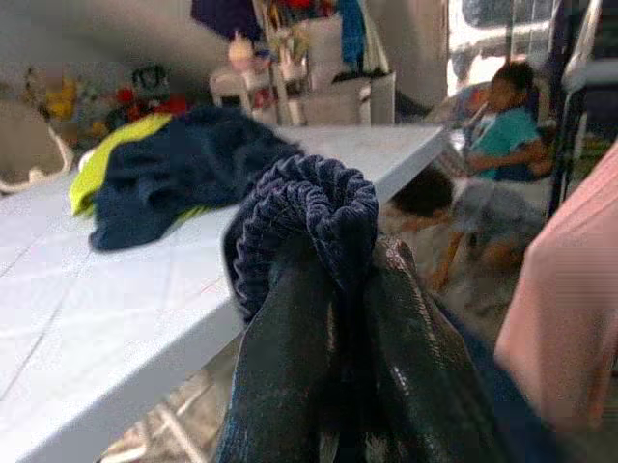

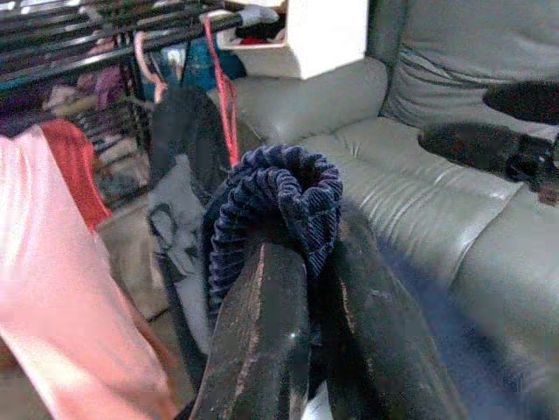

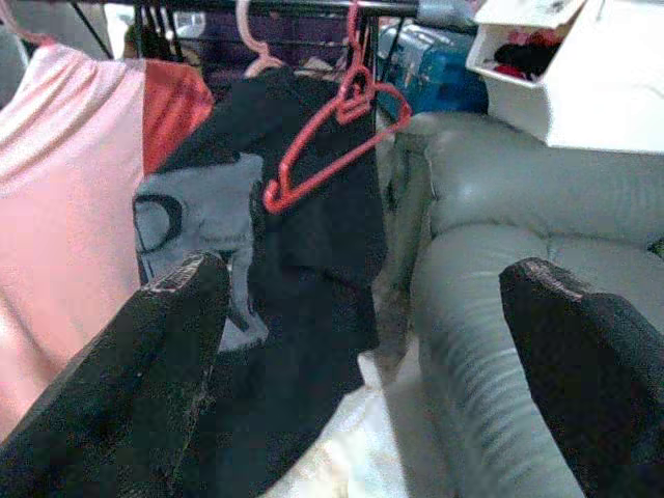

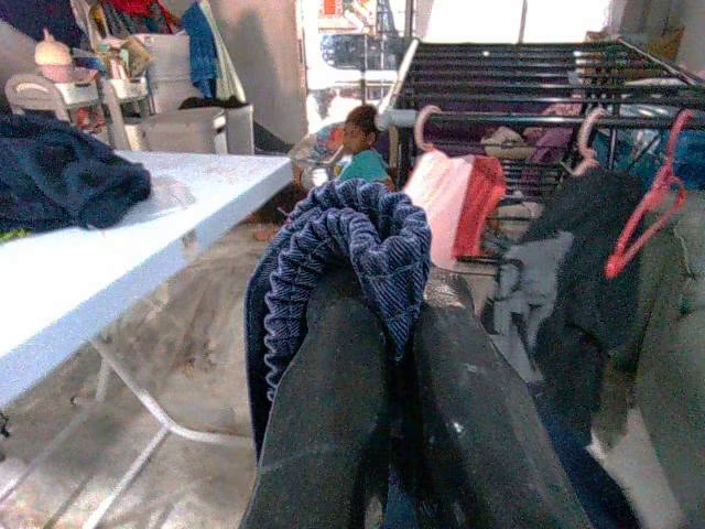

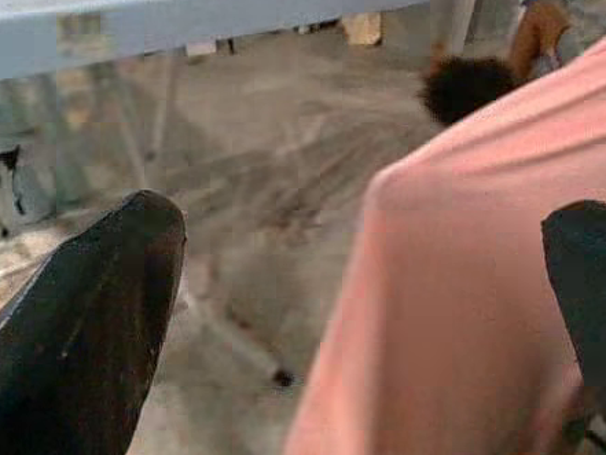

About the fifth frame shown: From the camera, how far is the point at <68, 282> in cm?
approx. 6.7 centimetres
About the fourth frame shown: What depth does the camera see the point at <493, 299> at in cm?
approx. 65.5 centimetres
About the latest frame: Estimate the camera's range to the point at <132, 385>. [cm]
approx. 8.0 centimetres
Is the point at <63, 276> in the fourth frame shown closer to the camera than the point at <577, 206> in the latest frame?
no
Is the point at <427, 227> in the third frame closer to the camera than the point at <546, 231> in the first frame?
no
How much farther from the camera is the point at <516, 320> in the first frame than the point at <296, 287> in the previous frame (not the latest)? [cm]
39.5 centimetres
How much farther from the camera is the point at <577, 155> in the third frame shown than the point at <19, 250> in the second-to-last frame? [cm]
34.1 centimetres
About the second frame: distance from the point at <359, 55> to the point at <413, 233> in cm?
approx. 76.9 centimetres
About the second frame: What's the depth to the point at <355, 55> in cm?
approx. 120.7 centimetres
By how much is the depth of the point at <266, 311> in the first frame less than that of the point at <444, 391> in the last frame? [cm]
33.2 centimetres
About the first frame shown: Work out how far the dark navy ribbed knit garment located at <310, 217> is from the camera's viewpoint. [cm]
approx. 7.1 centimetres
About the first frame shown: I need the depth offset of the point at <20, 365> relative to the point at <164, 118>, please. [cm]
approx. -34.9 centimetres
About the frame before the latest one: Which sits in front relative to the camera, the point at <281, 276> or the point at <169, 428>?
the point at <281, 276>
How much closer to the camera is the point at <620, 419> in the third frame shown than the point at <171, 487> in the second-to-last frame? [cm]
94.8 centimetres
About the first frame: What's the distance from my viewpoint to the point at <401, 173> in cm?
approx. 63.2 centimetres
